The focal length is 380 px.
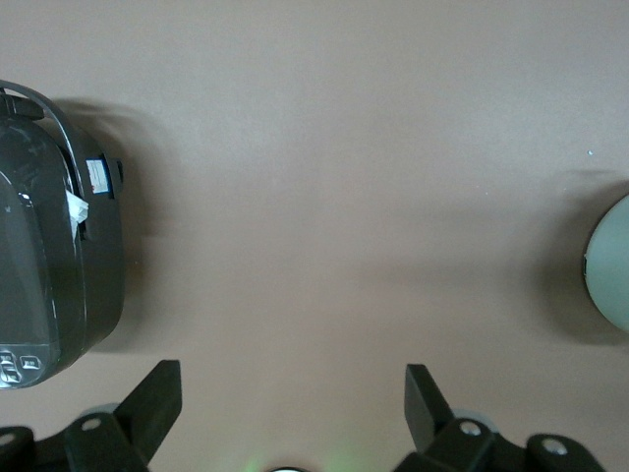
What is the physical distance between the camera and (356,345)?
640 mm

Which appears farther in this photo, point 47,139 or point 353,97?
point 353,97

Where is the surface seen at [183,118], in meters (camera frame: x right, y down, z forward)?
(-0.205, -0.186, 0.579)

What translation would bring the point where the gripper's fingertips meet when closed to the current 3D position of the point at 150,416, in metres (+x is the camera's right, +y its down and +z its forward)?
(-0.044, -0.005, -0.041)

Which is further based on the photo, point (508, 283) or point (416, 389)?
point (508, 283)

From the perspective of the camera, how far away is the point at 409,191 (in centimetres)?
58.7

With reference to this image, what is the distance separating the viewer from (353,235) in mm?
602

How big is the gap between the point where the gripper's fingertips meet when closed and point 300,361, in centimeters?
50.8

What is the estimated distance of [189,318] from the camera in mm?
644

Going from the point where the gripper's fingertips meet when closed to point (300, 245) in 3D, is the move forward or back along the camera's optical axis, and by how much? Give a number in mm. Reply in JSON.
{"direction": "forward", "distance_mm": 444}

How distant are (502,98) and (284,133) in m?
0.326

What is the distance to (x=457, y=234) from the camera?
0.596 meters

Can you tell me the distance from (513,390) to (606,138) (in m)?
0.427

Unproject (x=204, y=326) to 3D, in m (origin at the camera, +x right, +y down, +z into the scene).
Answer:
(-0.191, 0.147, 0.646)

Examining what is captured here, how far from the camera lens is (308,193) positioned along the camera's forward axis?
1.943ft

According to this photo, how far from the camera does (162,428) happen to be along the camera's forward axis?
133 mm

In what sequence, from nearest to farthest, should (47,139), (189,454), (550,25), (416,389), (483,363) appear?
(416,389) < (47,139) < (550,25) < (483,363) < (189,454)

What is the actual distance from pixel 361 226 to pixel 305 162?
0.132 meters

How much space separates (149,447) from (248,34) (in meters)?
0.568

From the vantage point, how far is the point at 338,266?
0.613 metres

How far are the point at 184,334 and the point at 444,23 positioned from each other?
635 millimetres

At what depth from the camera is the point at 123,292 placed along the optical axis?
58.9cm

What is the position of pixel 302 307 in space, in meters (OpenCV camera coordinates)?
(-0.025, 0.111, 0.630)

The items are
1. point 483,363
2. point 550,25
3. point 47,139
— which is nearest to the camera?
point 47,139

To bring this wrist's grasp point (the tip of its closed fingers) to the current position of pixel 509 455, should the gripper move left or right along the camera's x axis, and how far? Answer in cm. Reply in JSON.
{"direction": "right", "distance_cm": 6.2}

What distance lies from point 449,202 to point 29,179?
0.553 metres

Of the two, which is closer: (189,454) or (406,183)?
(406,183)
